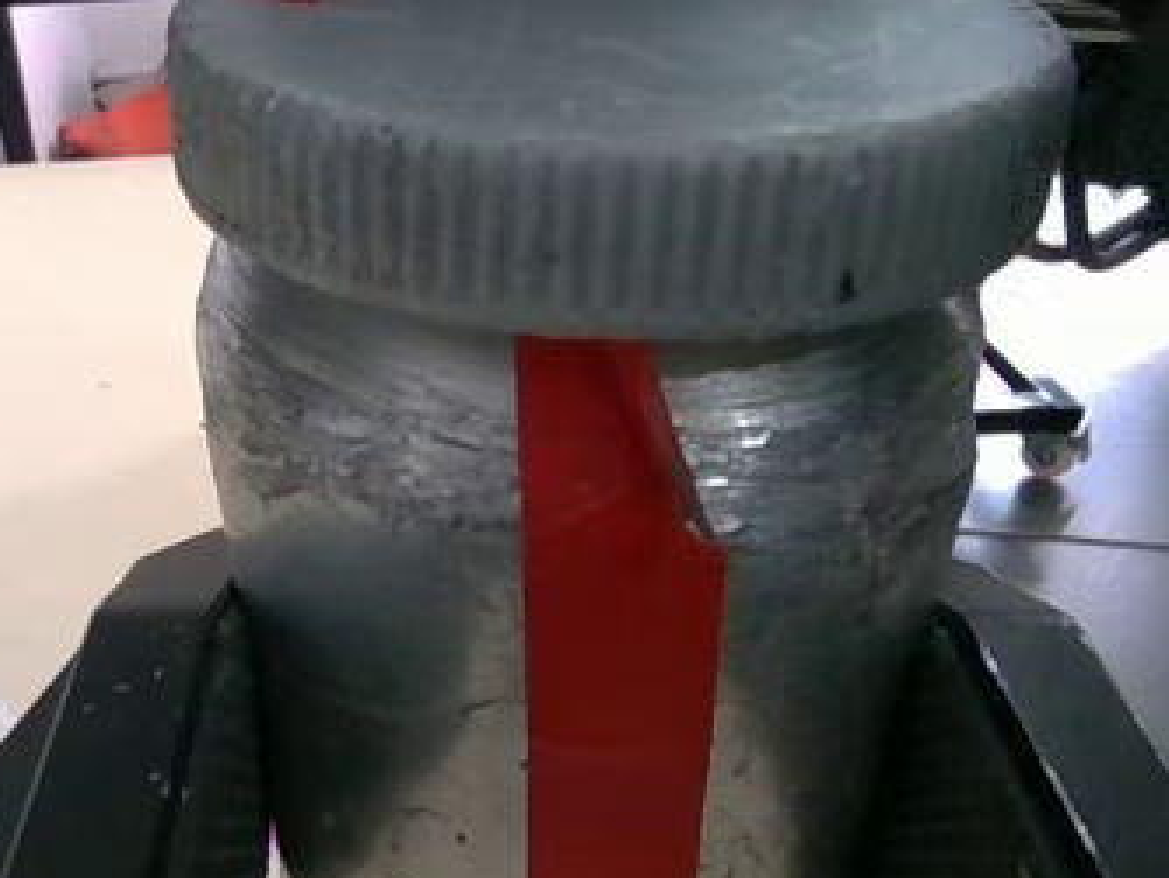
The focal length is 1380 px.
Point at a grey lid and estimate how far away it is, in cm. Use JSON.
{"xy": [621, 110], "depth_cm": 6.0}
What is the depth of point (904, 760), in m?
0.080
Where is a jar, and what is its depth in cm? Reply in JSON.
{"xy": [589, 795], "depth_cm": 7.1}
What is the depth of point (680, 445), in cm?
6.4
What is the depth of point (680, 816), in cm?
7.2
